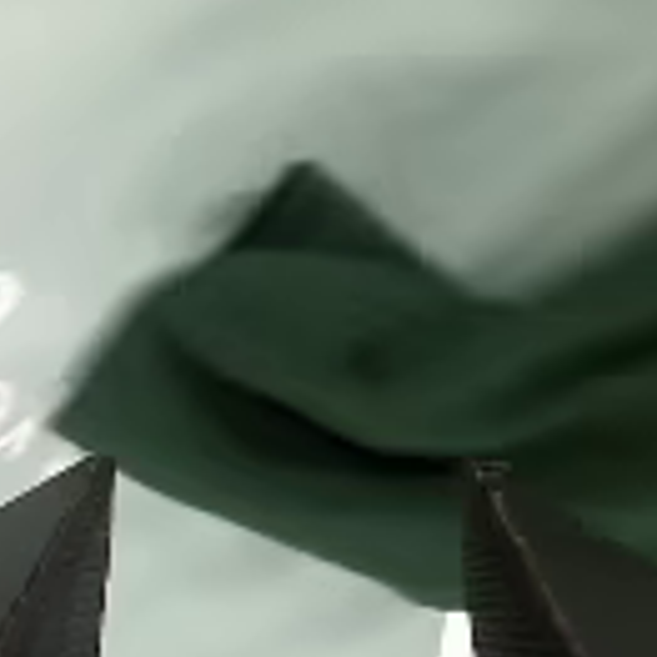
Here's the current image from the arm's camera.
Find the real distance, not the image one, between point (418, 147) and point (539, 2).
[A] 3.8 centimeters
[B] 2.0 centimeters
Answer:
A
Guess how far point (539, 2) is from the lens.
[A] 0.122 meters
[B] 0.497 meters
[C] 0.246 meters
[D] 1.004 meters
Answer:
C
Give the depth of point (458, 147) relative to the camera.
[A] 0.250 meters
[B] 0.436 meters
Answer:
A
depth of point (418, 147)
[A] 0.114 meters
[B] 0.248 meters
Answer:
B
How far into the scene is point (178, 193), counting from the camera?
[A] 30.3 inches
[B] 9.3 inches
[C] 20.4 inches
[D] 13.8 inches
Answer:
B
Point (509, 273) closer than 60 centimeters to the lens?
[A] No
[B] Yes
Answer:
B
